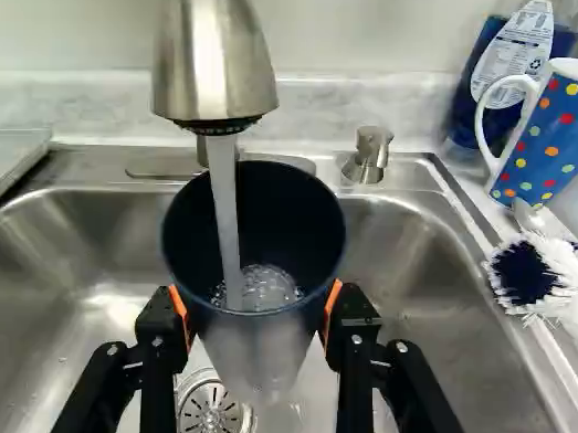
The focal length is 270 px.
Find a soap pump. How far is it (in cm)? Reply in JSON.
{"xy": [370, 156], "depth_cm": 32.7}
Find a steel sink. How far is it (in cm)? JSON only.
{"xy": [56, 282], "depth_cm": 40.0}
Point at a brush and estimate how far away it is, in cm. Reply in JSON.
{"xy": [532, 276], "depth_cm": 20.2}
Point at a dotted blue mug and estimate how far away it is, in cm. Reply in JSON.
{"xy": [555, 133], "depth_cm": 24.5}
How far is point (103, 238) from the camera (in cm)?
40.0
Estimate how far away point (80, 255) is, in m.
0.416
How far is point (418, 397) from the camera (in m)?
0.098
